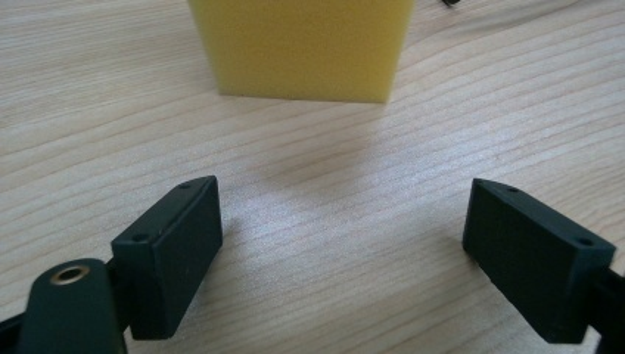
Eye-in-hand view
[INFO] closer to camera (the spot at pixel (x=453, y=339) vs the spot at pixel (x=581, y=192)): The spot at pixel (x=453, y=339)
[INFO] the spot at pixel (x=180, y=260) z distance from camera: 0.068 m
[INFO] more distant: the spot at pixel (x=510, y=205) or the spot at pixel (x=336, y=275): The spot at pixel (x=336, y=275)
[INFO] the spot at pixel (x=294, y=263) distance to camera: 0.100 m
